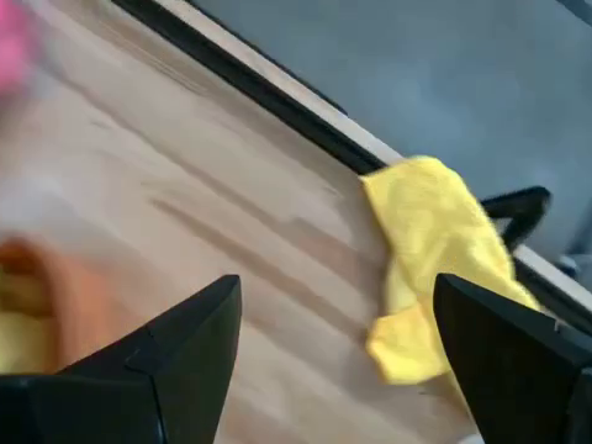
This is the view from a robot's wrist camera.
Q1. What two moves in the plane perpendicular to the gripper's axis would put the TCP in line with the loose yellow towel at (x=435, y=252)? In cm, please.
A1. right: 11.1 / down: 10.0

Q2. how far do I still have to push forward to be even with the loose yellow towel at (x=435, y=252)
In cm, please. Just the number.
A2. 24.5

